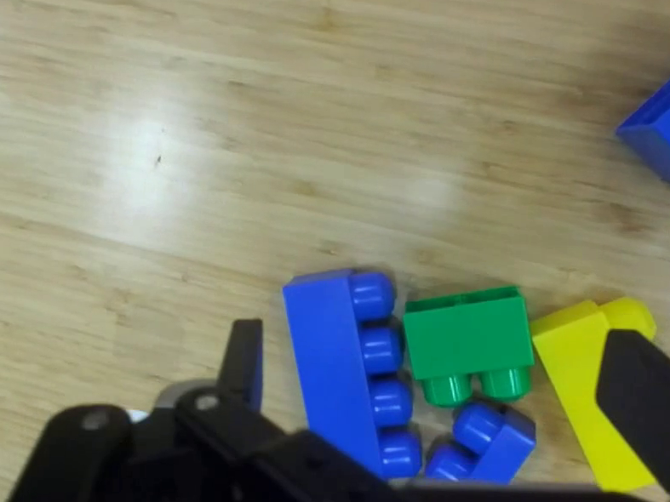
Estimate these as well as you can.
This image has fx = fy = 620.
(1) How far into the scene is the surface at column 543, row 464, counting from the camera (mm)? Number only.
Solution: 364
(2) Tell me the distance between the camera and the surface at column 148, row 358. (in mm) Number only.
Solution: 400
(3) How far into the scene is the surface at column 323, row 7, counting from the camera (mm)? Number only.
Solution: 352
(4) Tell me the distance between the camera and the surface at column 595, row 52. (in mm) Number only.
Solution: 329
